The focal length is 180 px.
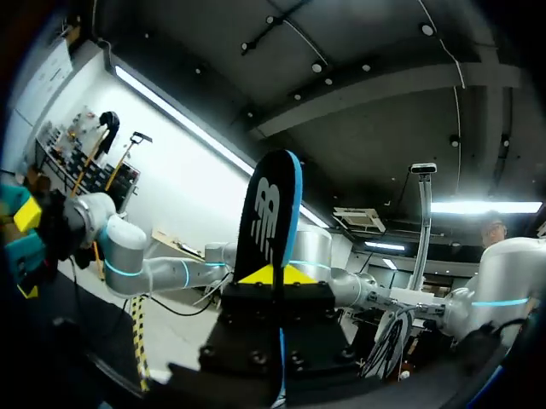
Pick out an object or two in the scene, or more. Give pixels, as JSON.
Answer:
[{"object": "insole", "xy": [269, 213]}]

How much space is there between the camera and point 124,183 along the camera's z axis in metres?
1.813

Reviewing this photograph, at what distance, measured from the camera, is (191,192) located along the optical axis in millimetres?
2779

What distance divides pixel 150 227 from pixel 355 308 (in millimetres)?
2974

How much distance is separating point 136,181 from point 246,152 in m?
1.968

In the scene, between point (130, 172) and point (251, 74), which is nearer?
point (130, 172)

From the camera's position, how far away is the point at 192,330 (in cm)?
149.7

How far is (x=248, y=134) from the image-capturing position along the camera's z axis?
3064 millimetres

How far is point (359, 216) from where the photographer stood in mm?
3613

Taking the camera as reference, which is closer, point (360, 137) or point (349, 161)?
point (360, 137)

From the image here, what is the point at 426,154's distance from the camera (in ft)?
6.558

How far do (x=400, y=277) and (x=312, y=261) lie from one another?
21.596ft

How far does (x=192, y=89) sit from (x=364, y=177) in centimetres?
356.1

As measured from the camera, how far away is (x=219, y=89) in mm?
2561

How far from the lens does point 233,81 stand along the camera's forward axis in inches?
94.96

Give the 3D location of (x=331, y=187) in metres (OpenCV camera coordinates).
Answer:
(1.291, -0.326, 4.118)

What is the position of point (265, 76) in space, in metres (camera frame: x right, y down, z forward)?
(-0.160, -1.793, 2.137)
